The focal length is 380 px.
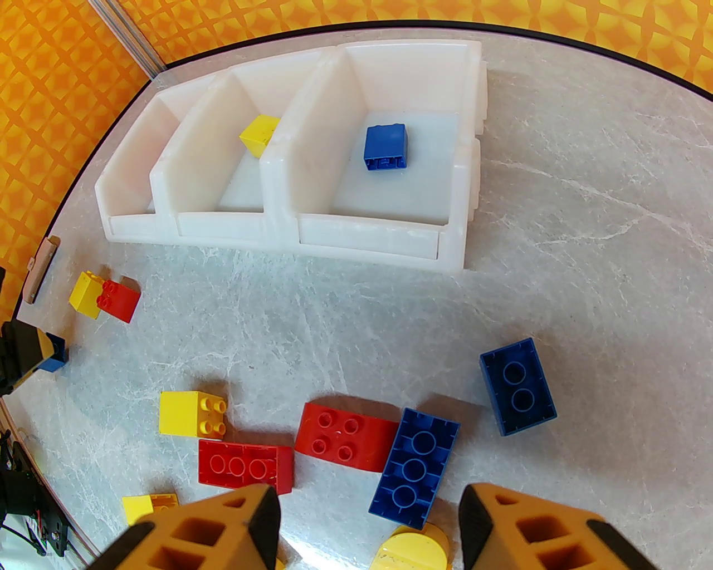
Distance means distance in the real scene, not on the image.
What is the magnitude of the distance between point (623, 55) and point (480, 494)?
20.48 inches

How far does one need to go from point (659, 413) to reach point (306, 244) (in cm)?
26.3

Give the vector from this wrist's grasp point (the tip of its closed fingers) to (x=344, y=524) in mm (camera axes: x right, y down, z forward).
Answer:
(-12, 87, 113)

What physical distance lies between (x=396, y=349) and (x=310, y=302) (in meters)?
0.071

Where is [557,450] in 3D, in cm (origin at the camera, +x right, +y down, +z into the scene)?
(11.7, 8.6, 18.7)

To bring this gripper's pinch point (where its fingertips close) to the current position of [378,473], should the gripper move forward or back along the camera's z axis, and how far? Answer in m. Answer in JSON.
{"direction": "forward", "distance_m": 0.120}

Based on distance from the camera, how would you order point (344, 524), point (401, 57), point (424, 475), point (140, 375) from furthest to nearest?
point (140, 375), point (401, 57), point (344, 524), point (424, 475)

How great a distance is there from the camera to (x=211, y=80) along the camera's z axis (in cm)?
30.1

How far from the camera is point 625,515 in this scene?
15.6 centimetres

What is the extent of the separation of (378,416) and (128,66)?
0.828 meters

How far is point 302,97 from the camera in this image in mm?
235

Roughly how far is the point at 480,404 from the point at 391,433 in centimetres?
5.5

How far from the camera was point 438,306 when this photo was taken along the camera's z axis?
0.781 feet

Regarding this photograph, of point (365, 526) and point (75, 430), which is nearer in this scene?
point (365, 526)

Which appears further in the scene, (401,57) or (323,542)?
(401,57)

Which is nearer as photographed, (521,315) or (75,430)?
(521,315)

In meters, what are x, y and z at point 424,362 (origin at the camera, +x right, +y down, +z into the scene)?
(0.040, 0.034, 0.228)

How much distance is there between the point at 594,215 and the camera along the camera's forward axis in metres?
0.229

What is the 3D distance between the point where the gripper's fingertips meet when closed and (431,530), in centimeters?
12.3

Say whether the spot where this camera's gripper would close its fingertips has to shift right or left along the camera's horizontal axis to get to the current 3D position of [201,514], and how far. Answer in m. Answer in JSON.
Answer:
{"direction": "left", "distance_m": 0.037}

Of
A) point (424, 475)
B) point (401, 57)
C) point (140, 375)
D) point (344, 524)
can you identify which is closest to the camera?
point (424, 475)

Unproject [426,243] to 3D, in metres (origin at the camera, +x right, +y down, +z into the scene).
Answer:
(0.038, -0.036, 0.211)

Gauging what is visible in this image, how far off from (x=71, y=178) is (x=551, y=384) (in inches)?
31.83

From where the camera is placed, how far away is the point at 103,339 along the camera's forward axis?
0.316 m

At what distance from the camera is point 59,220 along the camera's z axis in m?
0.458

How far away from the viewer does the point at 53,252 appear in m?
0.420

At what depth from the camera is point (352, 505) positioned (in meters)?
0.207
